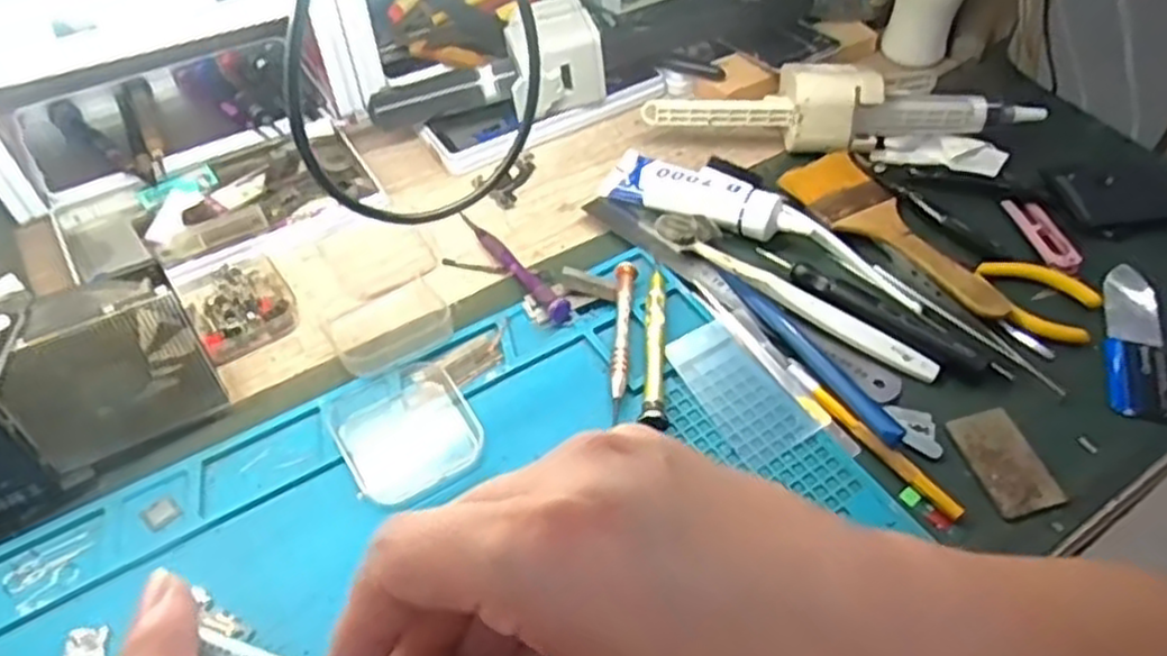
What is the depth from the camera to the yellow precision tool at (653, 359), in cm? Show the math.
Opposite edges: (653, 271), (658, 431)
Physical span across the line of sight ≈ 8.8 cm
Span in the image = √((658 - 653)² + (431 - 271)²) = 160 px
Focal length ≈ 840 px
Distance = focal length · physical span / span in the image = 840 · 8.8 / 160 = 46.2 cm
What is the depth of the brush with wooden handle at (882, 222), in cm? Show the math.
Opposite edges: (806, 164), (1002, 319)
Physical span across the line of sight ≈ 15.7 cm
Span in the image = √((1002 - 806)² + (319 - 164)²) = 250 px
Distance = focal length · physical span / span in the image = 840 · 15.7 / 250 = 52.8 cm
